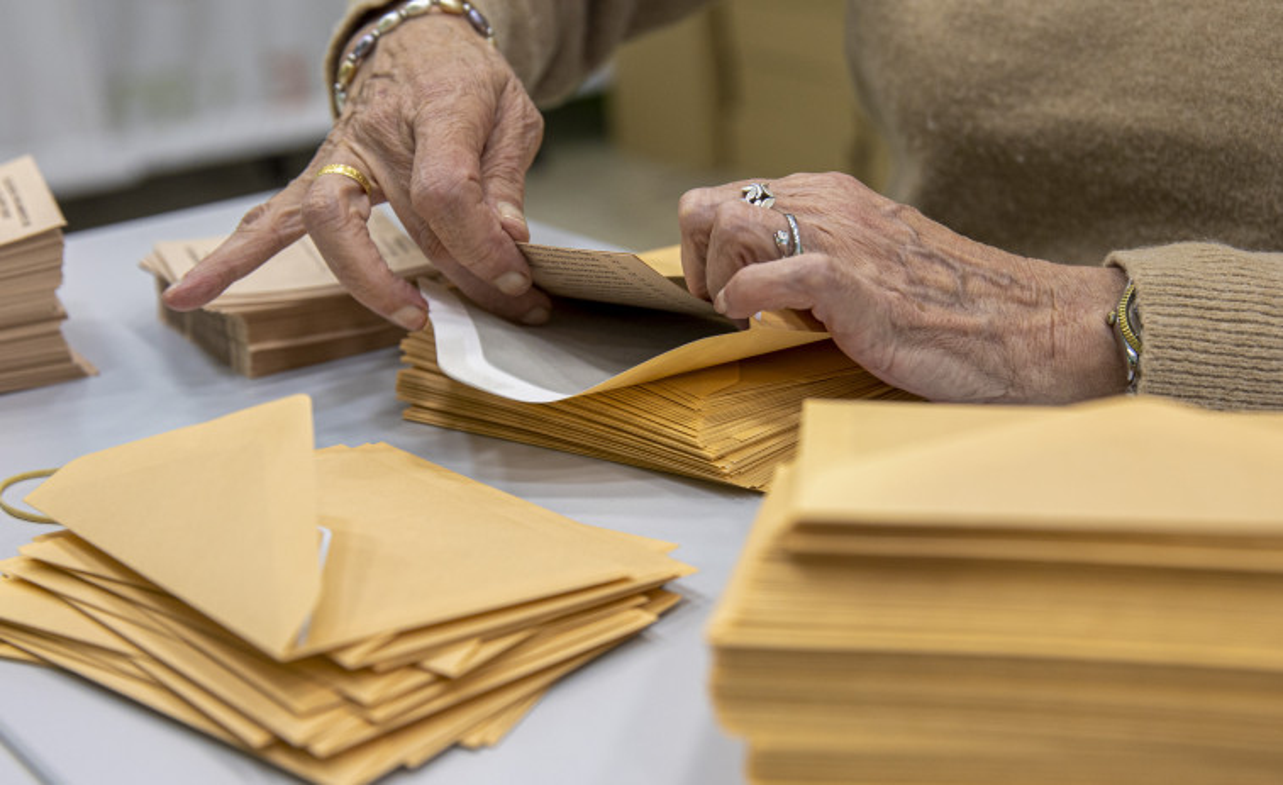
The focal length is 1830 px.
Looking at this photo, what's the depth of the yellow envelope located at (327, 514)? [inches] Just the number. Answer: 19.0
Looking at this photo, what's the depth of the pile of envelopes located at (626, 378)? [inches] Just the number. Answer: 21.4
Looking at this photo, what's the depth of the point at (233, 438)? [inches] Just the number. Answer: 18.9
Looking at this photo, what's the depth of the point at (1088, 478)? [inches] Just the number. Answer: 15.1
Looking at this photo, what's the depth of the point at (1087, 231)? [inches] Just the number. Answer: 27.0
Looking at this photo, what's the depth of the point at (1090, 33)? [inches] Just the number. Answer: 26.2
